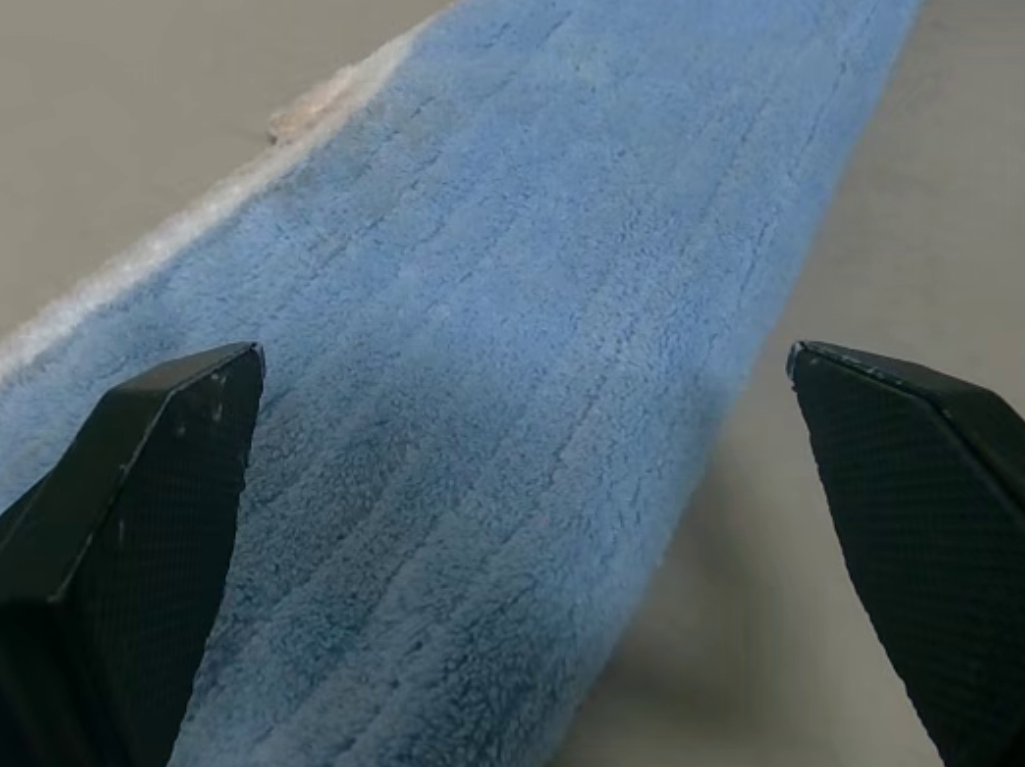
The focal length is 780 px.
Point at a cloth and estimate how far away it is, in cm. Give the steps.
Pixel: (574, 226)
Edges: (281, 145), (631, 611)
Apparent span = √((631 - 281)² + (611 - 145)²) = 583 px
Physical span ≈ 9.8 cm
Depth = focal length · physical span / apparent span = 780 · 9.8 / 583 = 13.1 cm
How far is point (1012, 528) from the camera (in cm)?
6.4
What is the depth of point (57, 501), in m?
0.064
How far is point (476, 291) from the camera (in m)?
0.122
